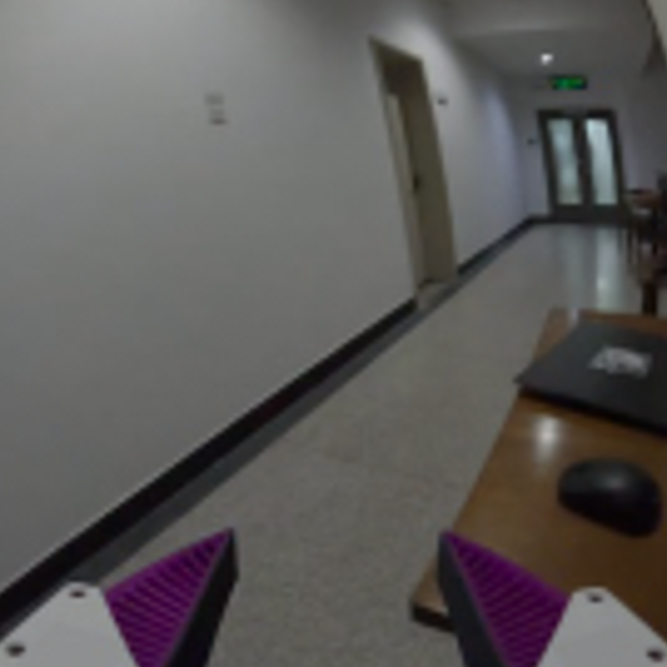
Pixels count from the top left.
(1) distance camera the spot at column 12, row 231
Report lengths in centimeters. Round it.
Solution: The camera is 108 cm from the spot at column 12, row 231.
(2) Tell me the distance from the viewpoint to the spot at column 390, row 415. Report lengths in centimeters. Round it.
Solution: Maybe 201 cm.
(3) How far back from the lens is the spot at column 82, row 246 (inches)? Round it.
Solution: It's roughly 52 in from the lens.
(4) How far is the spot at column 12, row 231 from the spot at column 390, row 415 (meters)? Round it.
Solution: That's roughly 1.76 m.
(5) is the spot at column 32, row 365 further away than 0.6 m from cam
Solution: Yes
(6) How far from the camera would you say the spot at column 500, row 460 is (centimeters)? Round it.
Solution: Roughly 42 cm.
